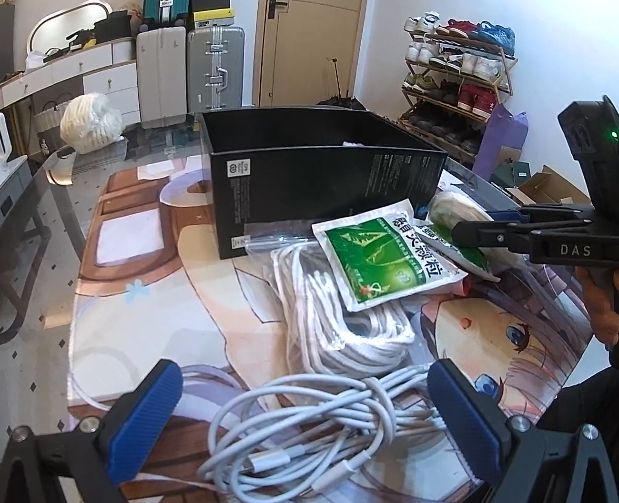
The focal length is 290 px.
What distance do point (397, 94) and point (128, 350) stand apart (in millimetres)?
2477

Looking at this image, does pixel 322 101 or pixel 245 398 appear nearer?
pixel 245 398

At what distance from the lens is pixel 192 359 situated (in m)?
0.13

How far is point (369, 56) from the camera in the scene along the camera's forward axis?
2191 millimetres

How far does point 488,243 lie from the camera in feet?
0.58

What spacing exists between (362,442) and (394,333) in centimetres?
5.5

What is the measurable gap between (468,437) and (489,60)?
1.69 metres

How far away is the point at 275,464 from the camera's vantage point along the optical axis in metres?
0.08

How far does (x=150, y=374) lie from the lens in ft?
0.28

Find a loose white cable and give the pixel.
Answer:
(308, 441)

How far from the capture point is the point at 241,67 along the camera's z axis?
1.53 meters

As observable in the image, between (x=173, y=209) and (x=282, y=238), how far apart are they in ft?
0.38

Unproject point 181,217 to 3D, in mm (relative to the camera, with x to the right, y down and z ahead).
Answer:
(-106, -29, 227)

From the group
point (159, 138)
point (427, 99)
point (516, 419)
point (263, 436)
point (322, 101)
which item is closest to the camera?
point (516, 419)

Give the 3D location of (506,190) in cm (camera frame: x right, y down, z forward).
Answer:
(86.8, -29.0, 106.6)

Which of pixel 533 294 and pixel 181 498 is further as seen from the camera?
pixel 533 294

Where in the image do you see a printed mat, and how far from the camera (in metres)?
[141,293], 0.161 metres

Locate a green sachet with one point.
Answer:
[380, 259]

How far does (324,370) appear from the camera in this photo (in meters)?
0.12

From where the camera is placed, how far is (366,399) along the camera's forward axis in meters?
0.10

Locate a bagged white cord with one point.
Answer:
(336, 321)
